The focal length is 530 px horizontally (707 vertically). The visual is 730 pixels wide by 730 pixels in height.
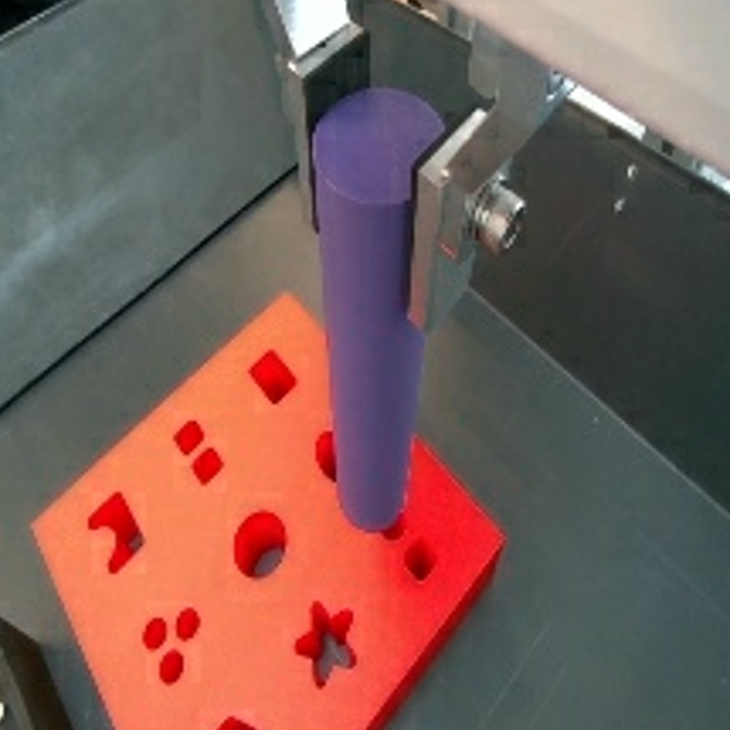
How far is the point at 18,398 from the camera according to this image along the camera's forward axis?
0.480 meters

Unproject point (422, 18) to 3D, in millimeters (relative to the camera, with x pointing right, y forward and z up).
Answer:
(46, 423, 209)

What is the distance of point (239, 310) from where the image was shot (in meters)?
0.512

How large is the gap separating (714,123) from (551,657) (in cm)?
34.3

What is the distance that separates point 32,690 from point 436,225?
34.6 centimetres

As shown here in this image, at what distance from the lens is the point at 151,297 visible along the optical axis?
1.736 ft

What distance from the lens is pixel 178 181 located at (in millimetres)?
547

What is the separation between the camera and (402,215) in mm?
120

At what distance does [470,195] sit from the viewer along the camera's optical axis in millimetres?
108

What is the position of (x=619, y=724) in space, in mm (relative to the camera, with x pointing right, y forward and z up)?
(158, 331, -167)

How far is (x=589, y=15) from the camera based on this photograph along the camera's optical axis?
6.7cm

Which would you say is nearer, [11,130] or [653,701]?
[653,701]

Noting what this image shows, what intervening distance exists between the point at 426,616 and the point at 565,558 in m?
0.123

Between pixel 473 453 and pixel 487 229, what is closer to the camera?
pixel 487 229

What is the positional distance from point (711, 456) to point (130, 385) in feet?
1.556

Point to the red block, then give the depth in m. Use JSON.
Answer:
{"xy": [134, 585], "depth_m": 0.337}

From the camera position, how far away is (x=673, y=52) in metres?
0.062

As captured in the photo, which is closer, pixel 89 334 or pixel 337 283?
pixel 337 283
